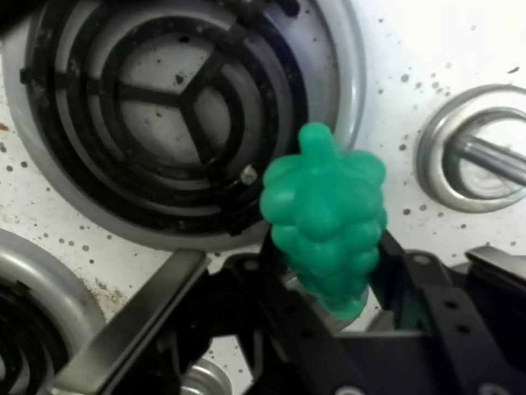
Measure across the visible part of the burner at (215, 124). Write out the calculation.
Real size ≈ 12.5 cm
Endpoints: (17, 124), (335, 124)
Size in pixels = 335 − 17 = 318 px
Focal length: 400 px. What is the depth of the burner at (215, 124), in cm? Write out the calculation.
Distance = focal length × real size ÷ size in pixels = 400 × 12.5 ÷ 318 = 15.7 cm
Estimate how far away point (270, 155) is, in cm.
15.5
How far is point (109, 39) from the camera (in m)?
0.14
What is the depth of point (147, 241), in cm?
17.7
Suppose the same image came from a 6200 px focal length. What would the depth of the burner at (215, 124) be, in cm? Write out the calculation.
Distance = focal length × real size ÷ size in pixels = 6200 × 12.5 ÷ 318 = 243.7 cm
